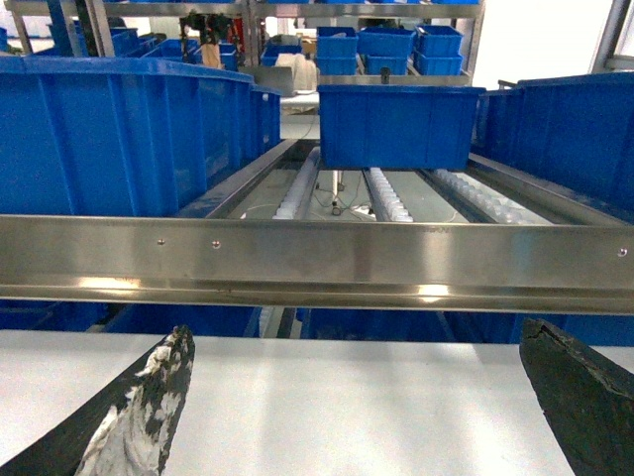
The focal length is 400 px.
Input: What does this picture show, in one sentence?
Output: A gripper's two dark fingers reach over a white surface, with a metal frame with rollers and many blue containers behind it.
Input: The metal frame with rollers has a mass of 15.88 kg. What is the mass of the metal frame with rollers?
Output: The metal frame with rollers has a mass of 15.88 kg.
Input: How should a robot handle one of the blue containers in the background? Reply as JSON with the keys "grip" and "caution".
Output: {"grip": "hold it firmly by the rim or opposite sides", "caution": "keep it level in case there is something inside"}
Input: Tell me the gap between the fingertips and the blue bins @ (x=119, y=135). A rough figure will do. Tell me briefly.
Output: My estimate: 0.36 m.
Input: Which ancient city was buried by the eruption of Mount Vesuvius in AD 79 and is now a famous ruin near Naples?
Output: Pompeii
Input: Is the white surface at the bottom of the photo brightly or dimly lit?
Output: The white surface is brightly lit.
